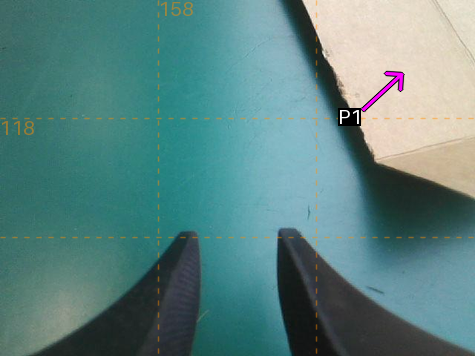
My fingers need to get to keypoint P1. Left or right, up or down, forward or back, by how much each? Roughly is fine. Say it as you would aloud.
Right by ten centimetres, up by four centimetres, forward by fourteen centimetres

